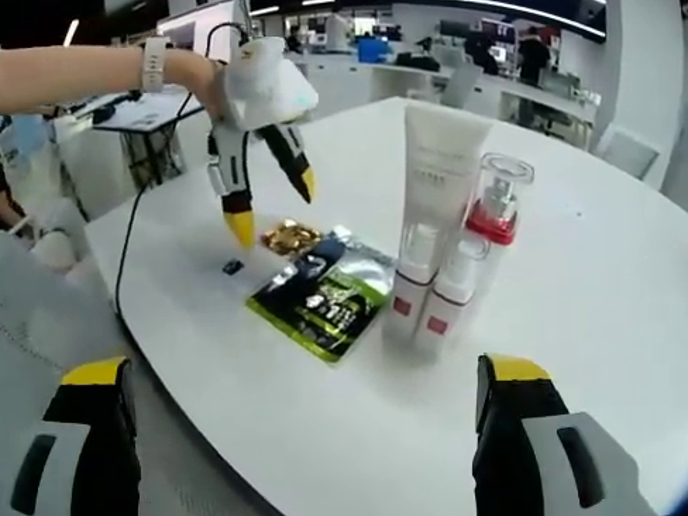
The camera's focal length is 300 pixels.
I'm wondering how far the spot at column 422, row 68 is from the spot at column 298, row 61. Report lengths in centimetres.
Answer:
142.4 cm
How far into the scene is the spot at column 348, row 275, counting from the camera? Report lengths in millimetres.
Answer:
325 mm
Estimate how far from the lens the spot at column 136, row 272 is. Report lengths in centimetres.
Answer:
31.7 cm
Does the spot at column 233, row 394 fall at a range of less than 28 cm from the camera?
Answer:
yes
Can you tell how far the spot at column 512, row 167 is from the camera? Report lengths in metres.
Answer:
0.168 m
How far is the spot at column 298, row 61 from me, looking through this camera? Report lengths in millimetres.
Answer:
2721 mm
